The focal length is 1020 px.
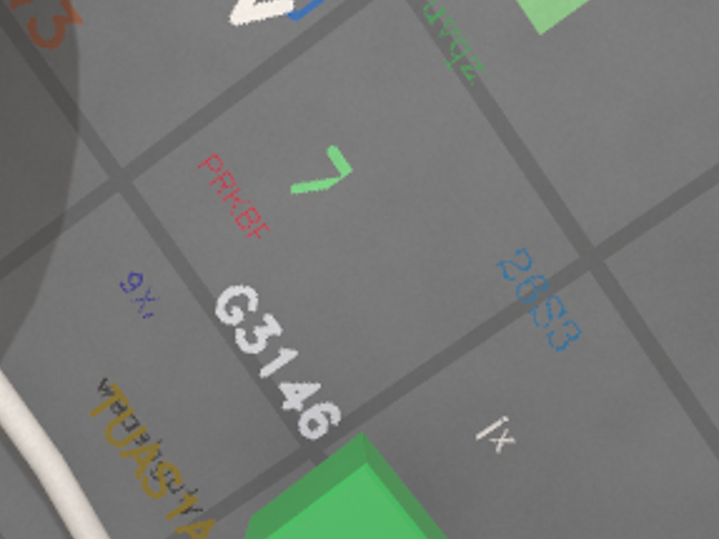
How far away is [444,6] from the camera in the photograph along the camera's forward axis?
0.18 meters

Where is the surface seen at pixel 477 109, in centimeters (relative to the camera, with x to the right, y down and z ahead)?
(1.9, -2.6, 17.6)

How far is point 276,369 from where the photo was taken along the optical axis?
0.18 metres

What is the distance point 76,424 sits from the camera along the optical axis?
177 millimetres

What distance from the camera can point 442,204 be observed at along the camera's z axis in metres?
0.18

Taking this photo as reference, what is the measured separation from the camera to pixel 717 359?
7.06 inches

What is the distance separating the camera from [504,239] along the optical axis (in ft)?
0.58

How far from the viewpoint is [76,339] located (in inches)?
6.94

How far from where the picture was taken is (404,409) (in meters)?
0.18

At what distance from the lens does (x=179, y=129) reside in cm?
17.5
